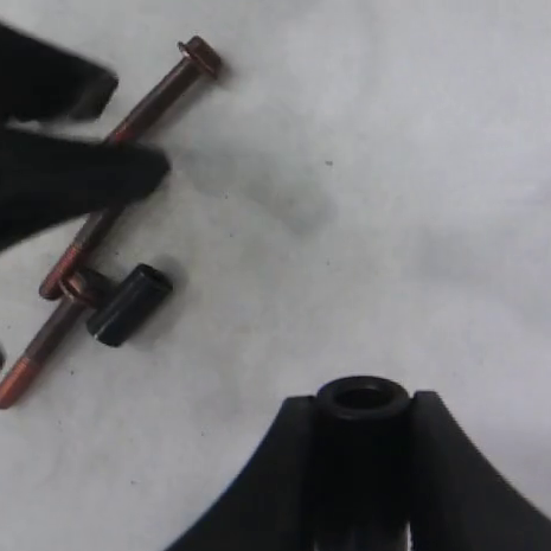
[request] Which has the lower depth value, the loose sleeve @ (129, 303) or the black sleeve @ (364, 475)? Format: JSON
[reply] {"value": "black sleeve"}
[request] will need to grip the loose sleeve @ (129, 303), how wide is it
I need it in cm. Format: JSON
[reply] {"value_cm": 1.7}
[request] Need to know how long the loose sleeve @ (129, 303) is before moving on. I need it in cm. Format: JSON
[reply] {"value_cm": 3.8}
